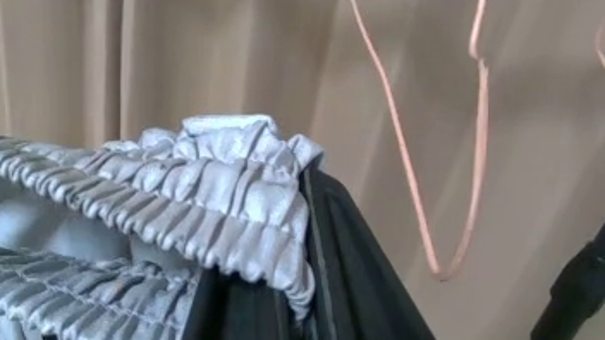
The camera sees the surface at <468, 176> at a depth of 69.5 cm.
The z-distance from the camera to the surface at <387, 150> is 71.1 cm.
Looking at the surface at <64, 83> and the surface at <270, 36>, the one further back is the surface at <64, 83>.
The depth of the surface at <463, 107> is 66.0 cm.
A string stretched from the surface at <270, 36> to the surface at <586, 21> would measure 32.7 cm.
